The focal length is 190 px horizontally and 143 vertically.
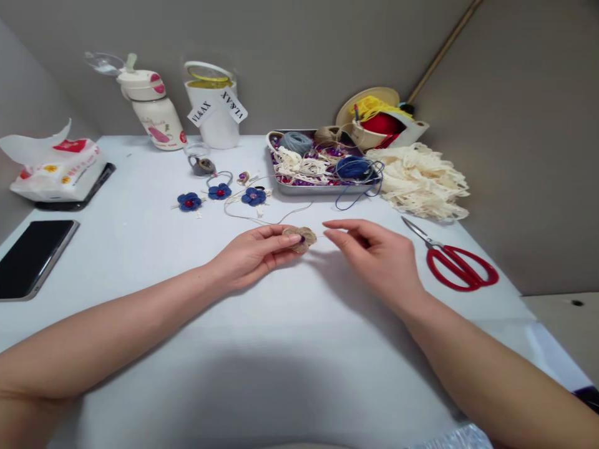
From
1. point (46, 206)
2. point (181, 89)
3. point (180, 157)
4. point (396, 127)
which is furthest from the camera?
point (396, 127)

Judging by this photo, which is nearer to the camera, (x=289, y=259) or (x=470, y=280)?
(x=289, y=259)

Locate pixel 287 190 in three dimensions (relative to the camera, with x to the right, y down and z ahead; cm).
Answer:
(-2.5, -8.7, 37.7)

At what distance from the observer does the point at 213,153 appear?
0.445 meters

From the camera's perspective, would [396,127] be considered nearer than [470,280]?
No

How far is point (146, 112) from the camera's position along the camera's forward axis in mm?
337

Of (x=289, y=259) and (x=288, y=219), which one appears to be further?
(x=288, y=219)

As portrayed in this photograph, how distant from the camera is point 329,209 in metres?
0.393

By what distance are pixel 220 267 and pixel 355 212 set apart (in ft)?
0.947

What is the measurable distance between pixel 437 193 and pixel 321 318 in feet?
1.060

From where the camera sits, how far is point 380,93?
481 mm

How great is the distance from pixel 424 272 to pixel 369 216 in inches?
5.63

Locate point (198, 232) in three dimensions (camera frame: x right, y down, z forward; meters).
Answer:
(-0.174, 0.017, 0.308)

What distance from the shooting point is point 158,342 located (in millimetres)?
186

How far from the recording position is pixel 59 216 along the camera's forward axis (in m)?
0.264

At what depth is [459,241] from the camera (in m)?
0.397

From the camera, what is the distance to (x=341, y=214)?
1.280 feet

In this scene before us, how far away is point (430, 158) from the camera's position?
1.405 ft

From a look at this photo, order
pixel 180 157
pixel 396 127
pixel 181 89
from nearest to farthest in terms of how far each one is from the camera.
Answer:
pixel 181 89, pixel 180 157, pixel 396 127

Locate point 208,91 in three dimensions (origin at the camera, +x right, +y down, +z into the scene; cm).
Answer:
(-17.5, -34.1, 34.6)

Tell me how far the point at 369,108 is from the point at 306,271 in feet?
1.643

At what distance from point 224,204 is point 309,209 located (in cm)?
16.3

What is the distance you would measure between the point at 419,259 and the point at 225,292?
31.1cm
